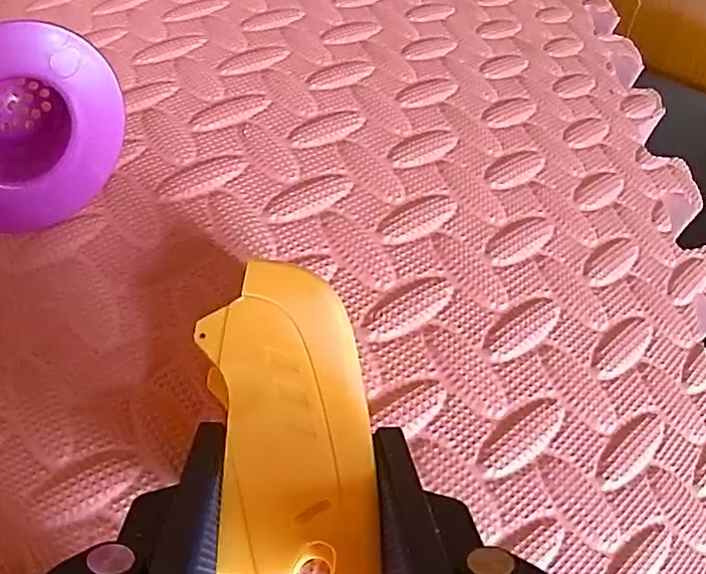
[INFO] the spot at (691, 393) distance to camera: 16 centimeters
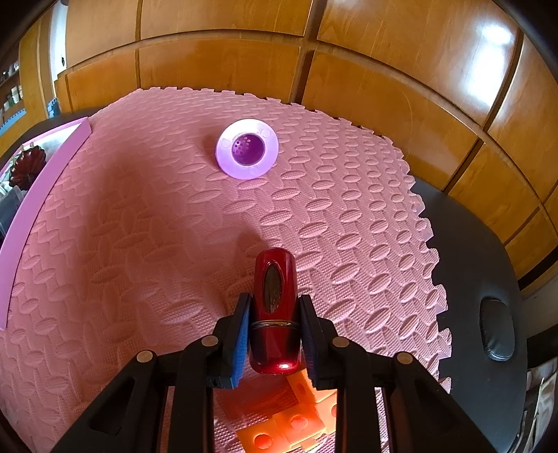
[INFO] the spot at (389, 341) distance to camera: 12 centimeters
